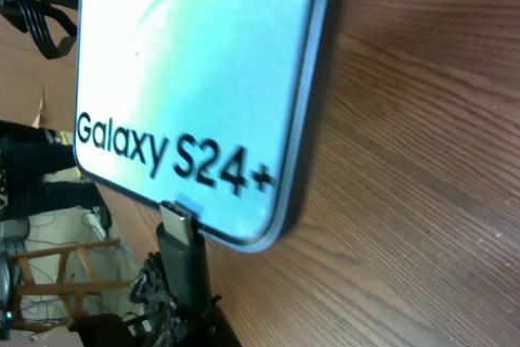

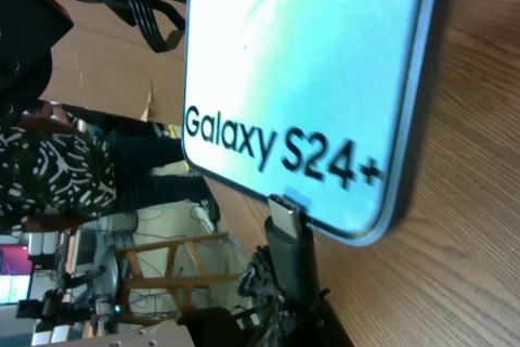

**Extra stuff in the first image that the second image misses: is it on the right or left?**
right

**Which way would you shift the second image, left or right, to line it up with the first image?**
left

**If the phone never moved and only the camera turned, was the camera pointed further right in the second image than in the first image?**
no

